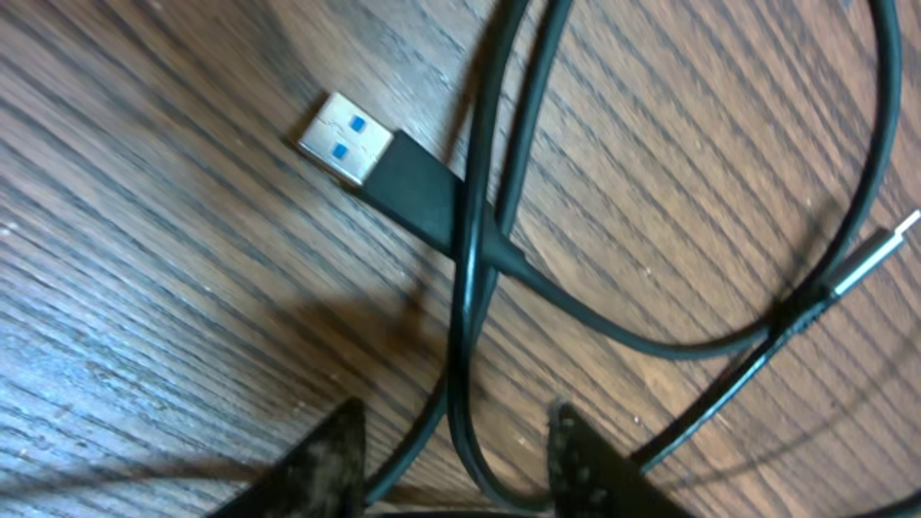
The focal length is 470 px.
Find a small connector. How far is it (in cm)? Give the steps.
Position in the image: (347, 138)
Edge pixels: (315, 118), (375, 162)
Span in the image = sqrt((375 - 315)^2 + (162 - 118)^2) = 74 px
Physical span: about 1.3 cm
Depth = focal length * physical span / span in the image = 470 * 1.3 / 74 = 8.3 cm
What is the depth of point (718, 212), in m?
0.127
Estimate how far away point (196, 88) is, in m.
0.079
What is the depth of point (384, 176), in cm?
8.5
